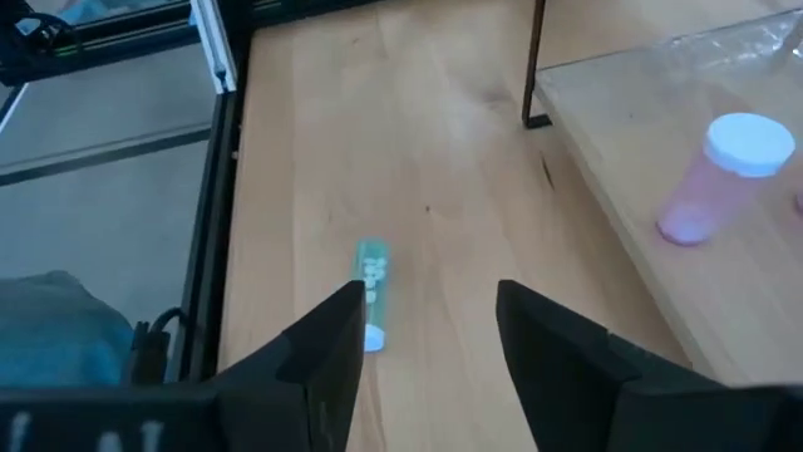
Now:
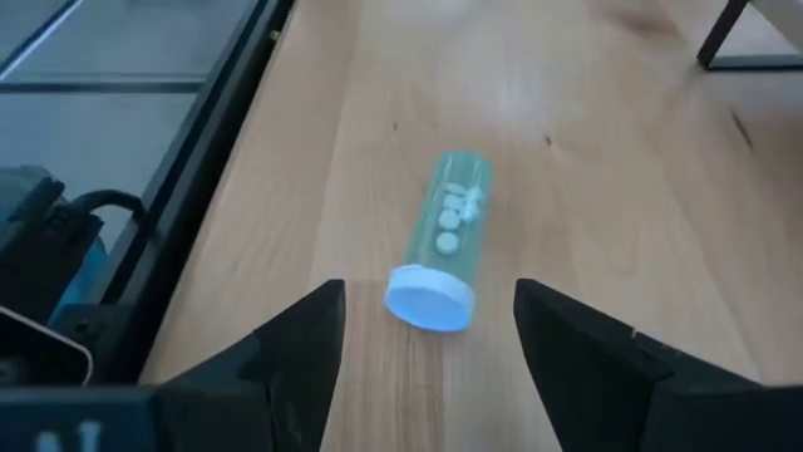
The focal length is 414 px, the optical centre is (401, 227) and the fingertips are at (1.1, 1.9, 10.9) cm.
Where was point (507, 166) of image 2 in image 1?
[402, 235]
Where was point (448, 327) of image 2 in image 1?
[373, 348]
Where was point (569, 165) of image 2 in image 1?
[442, 224]
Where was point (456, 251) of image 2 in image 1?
[374, 301]
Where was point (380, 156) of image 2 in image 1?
[325, 242]
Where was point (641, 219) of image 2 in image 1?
[486, 255]
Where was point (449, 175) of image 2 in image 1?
[364, 253]
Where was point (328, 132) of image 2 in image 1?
[288, 229]
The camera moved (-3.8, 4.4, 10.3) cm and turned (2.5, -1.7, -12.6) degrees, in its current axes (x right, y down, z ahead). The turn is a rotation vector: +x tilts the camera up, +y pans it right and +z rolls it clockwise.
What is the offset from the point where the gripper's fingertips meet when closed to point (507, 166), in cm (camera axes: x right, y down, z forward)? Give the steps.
In image 1: (402, 235)
Lens distortion: small
Without the rotation = (402, 235) rotated by (-2.5, 1.7, 12.6) degrees = (410, 254)
Shift in x = 410 - 507 = -97 px
Pixels from centre = 410 - 401 = 9 px
Depth = (focal length · move right - pixels from centre · move ahead) / shift = (414 · (-3.8) - 9 · 10.3) / (-97) = (-1573.2 - 92.7) / (-97) = -1665.9 / (-97) = 17.2 cm
Right of the camera = (x - centre x) · depth / focal length = (507 - 401) · 17.2 / 414 = 4.4 cm
Down from the camera = (y - centre y) · depth / focal length = (166 - 227) · 17.2 / 414 = -2.5 cm
From the fingertips = (right, down, depth) - fingertips = (4.4, -2.5, 17.2) - (1.1, 1.9, 10.9) = (3.3, -4.4, 6.3) cm
Is that point where the fingertips would close? no
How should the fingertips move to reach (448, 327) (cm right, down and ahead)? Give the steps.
In image 1: (373, 348)
Lens distortion: small
Without the rotation = (373, 348) rotated by (-2.5, 1.7, 12.6) degrees = (357, 360)
Shift in x = 357 - 448 = -91 px
Pixels from centre = 357 - 401 = -44 px
Depth = (focal length · move right - pixels from centre · move ahead) / shift = (414 · (-3.8) - (-44) · 10.3) / (-91) = (-1573.2 - (-453.2)) / (-91) = -1120 / (-91) = 12.3 cm
Right of the camera = (x - centre x) · depth / focal length = (448 - 401) · 12.3 / 414 = 1.4 cm
Down from the camera = (y - centre y) · depth / focal length = (327 - 227) · 12.3 / 414 = 3.0 cm
From the fingertips = (right, down, depth) - fingertips = (1.4, 3.0, 12.3) - (1.1, 1.9, 10.9) = (0.3, 1.1, 1.4) cm
Is that point where the fingertips would close? maybe
